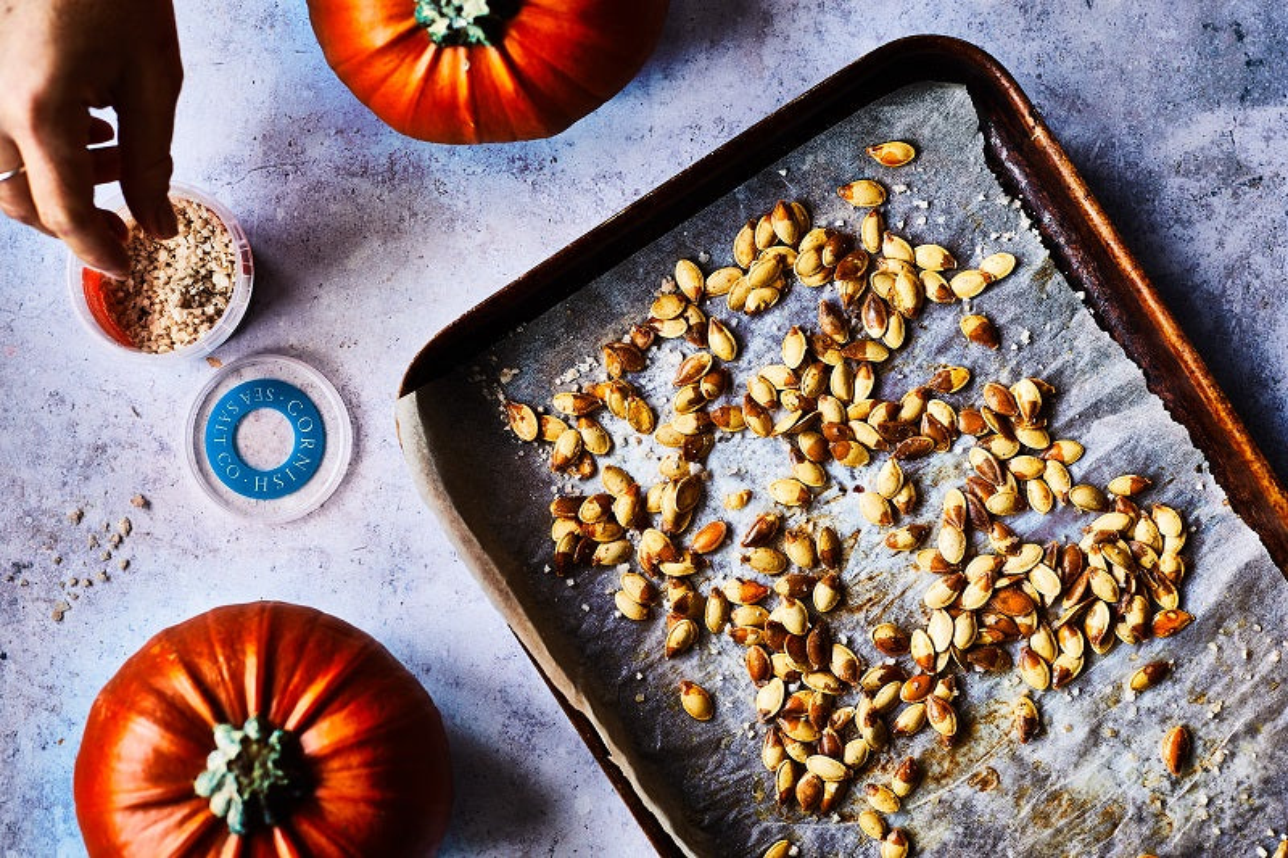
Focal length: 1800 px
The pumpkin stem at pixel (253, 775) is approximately 0.043m in width.
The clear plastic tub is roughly 0.078m across.
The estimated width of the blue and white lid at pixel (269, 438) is 0.076m.
